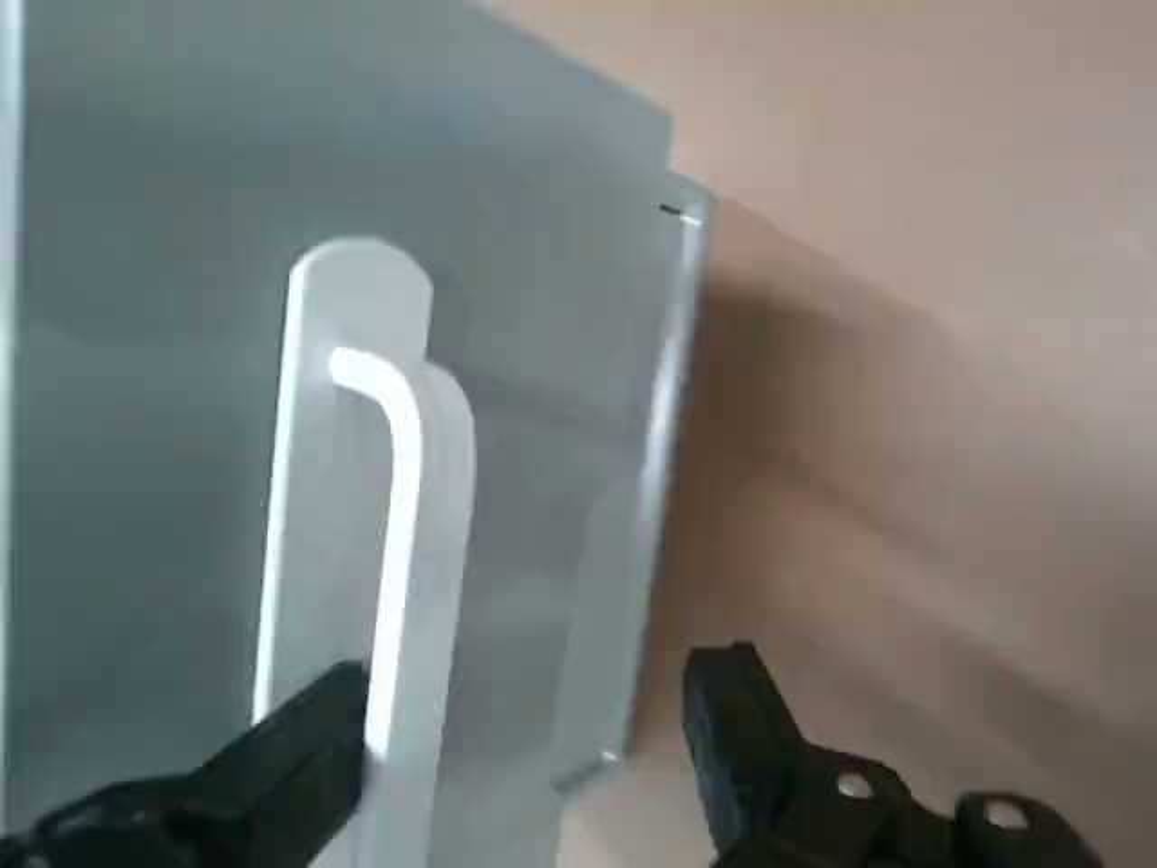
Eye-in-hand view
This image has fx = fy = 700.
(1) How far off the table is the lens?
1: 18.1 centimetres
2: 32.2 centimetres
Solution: 2: 32.2 centimetres
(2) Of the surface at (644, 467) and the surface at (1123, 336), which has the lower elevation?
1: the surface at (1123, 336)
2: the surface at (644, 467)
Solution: 1: the surface at (1123, 336)
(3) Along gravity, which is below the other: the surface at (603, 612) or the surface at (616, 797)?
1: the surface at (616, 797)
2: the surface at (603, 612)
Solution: 1: the surface at (616, 797)
